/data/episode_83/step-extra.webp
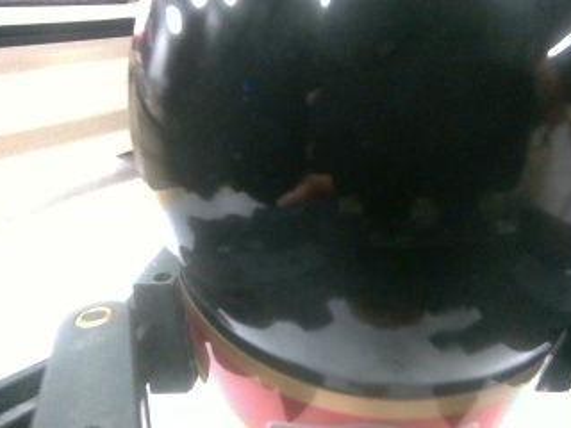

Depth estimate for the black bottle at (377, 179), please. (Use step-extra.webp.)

44 millimeters

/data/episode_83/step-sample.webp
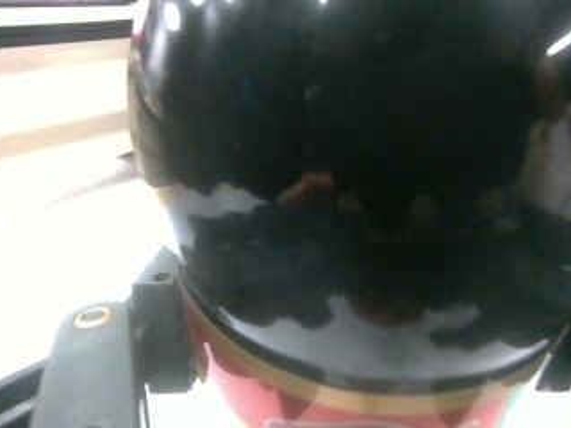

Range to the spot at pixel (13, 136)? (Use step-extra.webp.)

1254 millimeters

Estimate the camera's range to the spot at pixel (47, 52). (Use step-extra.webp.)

1242 millimeters

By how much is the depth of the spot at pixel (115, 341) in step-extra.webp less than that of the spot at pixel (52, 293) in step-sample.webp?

181 millimeters

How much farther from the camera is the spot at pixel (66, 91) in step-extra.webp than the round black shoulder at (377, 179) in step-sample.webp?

1276 millimeters

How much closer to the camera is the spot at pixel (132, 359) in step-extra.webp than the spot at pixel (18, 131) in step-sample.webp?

1195 millimeters

